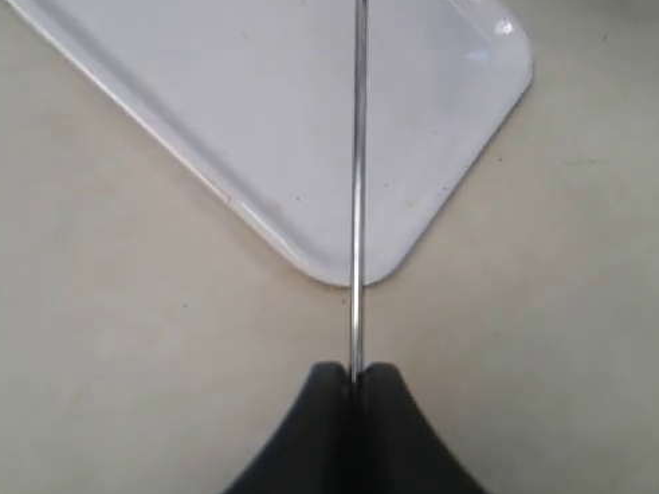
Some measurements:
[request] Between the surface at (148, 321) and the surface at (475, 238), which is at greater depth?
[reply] the surface at (475, 238)
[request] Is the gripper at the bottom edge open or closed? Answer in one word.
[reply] Closed
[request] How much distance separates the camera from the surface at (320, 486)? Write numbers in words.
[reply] eight centimetres
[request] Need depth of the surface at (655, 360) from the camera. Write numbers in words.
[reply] thirty-one centimetres
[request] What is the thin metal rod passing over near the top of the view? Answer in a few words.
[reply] a white tray
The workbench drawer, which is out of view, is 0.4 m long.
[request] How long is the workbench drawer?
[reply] The workbench drawer is 0.4 m long.
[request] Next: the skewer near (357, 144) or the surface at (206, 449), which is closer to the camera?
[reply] the surface at (206, 449)
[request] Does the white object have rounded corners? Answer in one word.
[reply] Yes
